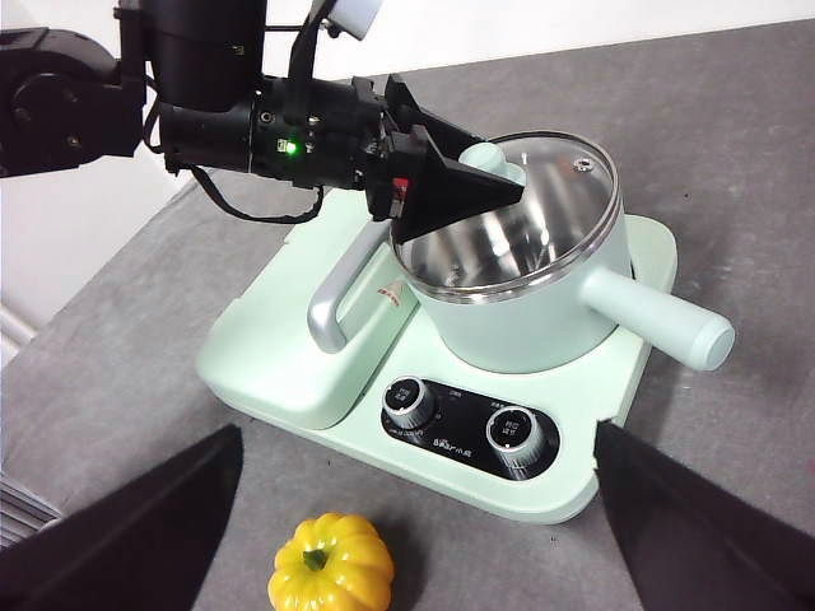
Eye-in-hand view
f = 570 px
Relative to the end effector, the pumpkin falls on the left.
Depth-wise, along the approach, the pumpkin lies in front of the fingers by 17.6 centimetres.
